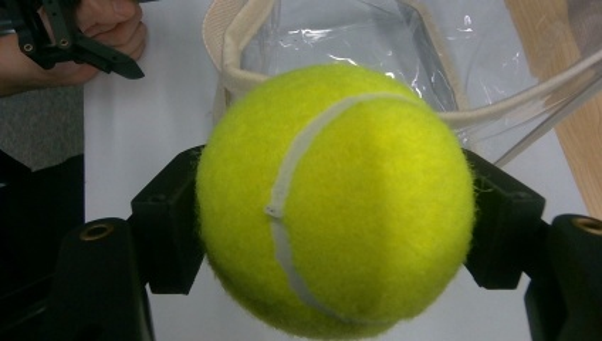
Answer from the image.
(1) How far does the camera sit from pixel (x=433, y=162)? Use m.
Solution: 0.067 metres.
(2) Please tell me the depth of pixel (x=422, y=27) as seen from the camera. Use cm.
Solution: I'd estimate 35.3 centimetres.
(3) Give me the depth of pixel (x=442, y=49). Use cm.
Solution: About 34.7 centimetres.
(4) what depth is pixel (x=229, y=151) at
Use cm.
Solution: The depth is 6.8 centimetres.
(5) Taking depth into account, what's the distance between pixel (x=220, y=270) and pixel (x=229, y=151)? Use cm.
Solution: I get 2.8 centimetres.
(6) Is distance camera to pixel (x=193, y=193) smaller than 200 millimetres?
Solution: yes
